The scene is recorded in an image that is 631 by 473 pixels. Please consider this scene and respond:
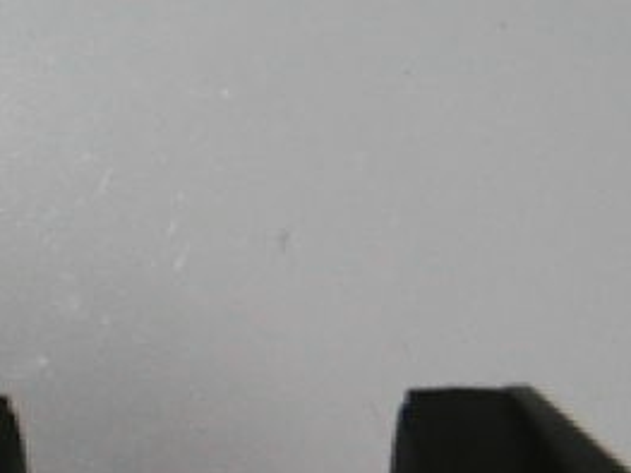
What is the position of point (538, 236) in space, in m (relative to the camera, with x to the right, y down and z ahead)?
(0.064, 0.000, 0.355)

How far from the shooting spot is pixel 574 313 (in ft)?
1.136

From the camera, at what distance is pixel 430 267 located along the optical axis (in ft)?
1.138

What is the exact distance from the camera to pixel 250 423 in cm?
32.2

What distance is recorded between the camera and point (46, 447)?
1.027 ft

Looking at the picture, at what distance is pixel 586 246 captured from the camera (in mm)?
355

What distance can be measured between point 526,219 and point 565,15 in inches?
2.98

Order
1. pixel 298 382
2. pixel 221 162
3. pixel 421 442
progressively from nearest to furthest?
pixel 421 442, pixel 298 382, pixel 221 162

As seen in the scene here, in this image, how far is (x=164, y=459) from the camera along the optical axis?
0.315m

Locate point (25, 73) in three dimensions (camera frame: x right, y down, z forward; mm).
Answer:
(-90, -51, 359)

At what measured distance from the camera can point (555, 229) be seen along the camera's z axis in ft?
1.169

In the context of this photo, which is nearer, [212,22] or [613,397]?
[613,397]

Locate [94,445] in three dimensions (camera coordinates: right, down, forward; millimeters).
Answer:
(-59, 56, 315)

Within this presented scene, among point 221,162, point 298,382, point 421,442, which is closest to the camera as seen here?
point 421,442

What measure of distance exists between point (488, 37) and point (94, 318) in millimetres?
155

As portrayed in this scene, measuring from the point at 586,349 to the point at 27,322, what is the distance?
0.156m

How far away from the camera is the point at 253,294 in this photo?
0.337 metres

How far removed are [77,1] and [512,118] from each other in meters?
0.142

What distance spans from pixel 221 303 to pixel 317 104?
0.072 metres

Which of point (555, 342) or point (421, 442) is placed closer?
point (421, 442)

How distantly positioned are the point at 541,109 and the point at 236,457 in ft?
0.473

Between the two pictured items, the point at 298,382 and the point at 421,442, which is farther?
the point at 298,382

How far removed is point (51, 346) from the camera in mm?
324
